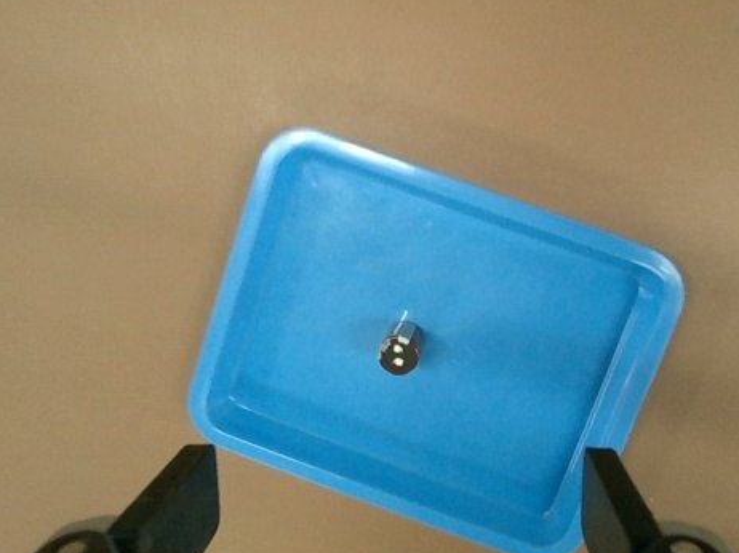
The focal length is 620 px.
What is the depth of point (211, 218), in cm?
50.2
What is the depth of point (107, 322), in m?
0.518
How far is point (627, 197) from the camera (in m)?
0.480
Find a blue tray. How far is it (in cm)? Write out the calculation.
Pixel: (530, 320)
Opposite edges: (225, 274), (634, 421)
Span in the image = √((634 − 225)² + (421 − 274)²) = 435 px
Physical span ≈ 33.5 cm
Distance = focal length × physical span / span in the image = 620 × 33.5 / 435 = 47.7 cm
